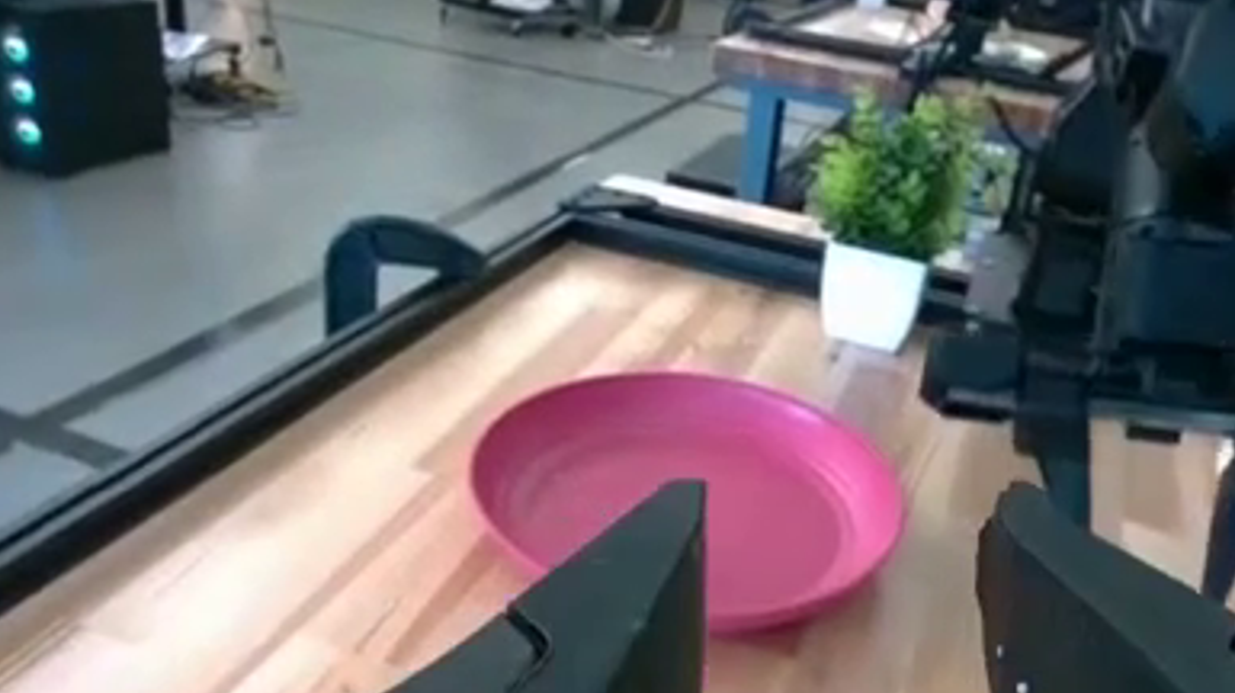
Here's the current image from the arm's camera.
**Question:** narrower than 200 mm, the small potted plant seen at (893, 187)?
**Answer:** Yes

**Question:** Tell me how far into the scene the red plate sits, measured from the camera. (in millimeters) Leave out the unit.
**Answer:** 535

**Question:** Could you tell me how long the small potted plant seen at (893, 187) is in the real world? (in millimeters) Leave out the unit.
**Answer:** 154

**Question:** I'd like the distance from the camera to the small potted plant seen at (893, 187). (in millimeters) Leave out the unit.
**Answer:** 661

